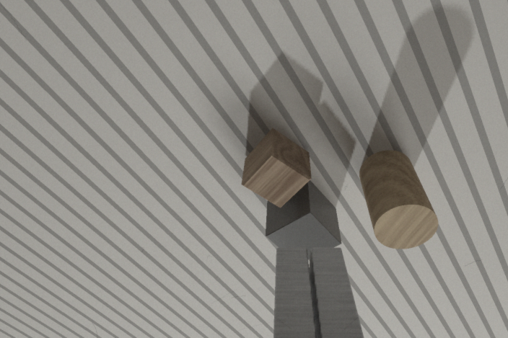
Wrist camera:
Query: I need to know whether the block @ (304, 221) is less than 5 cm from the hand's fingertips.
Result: no
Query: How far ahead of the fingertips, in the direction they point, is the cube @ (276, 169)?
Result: 7.0 cm
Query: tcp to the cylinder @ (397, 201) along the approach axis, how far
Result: 5.3 cm
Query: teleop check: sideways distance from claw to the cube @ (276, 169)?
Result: left: 0.7 cm
